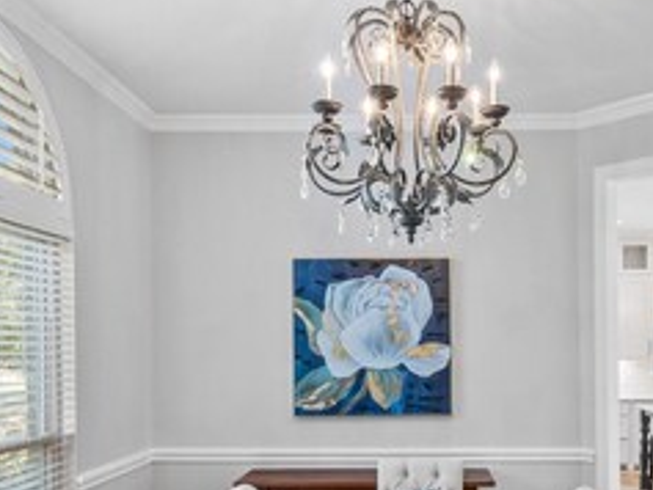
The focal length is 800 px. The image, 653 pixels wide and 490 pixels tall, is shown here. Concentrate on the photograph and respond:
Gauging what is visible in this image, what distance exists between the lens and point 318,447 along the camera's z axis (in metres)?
4.89

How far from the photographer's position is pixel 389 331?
4.92 m

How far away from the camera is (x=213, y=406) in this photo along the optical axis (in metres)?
5.01

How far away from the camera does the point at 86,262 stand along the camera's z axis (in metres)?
4.23

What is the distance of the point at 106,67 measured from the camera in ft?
14.5

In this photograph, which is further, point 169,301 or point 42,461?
point 169,301

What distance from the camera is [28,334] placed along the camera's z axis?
3680 millimetres

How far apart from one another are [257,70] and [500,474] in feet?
9.02

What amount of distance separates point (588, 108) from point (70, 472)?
11.5 feet

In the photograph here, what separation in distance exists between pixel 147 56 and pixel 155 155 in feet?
3.68

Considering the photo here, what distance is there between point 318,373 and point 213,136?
162 centimetres

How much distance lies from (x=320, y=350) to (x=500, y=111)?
287cm

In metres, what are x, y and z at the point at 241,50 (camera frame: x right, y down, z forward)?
(-0.38, -0.91, 4.05)

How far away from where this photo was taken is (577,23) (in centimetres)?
357

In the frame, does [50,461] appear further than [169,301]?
No

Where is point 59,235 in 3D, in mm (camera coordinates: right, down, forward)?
(-1224, -18, 3931)

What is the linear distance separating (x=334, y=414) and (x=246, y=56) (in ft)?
7.09

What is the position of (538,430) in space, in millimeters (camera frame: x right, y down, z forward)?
(1331, 1166, 4742)

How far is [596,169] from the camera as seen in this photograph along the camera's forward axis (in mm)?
4806

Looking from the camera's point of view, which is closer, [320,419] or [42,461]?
[42,461]

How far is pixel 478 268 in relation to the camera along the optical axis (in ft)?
16.2
